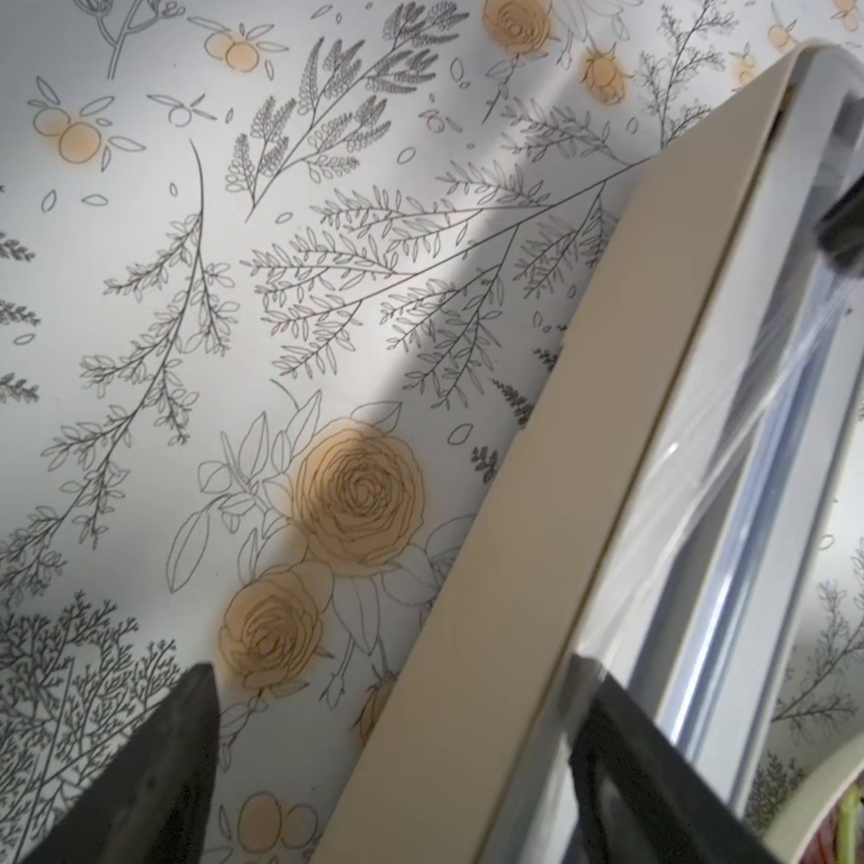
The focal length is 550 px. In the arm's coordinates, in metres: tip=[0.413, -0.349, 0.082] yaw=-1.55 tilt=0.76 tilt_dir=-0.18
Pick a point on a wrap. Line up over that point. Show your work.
Wrap: pixel (705, 431)
Spot straight below the gripper: (347, 628)
Gap right in the image ≈ 0.064 m
Gap up in the image ≈ 0.042 m
Image right, in the arm's axes = (cos(yaw), sin(yaw)) = (cos(-1.55), sin(-1.55)) = (0.021, -1.000)
Image up, in the arm's axes = (-sin(yaw), cos(yaw)) = (1.000, 0.021)
Move = gap right × image right + gap up × image up = 0.064 × (0.021, -1.000) + 0.042 × (1.000, 0.021) = (0.043, -0.063) m
New position = tip + move = (0.413, -0.349) + (0.043, -0.063) = (0.456, -0.412) m
Distance to move = √(0.043² + (-0.063)²) = 0.076 m
Lined up to begin with (within 0.02 m)? 0.076 ≥ 0.02, so no
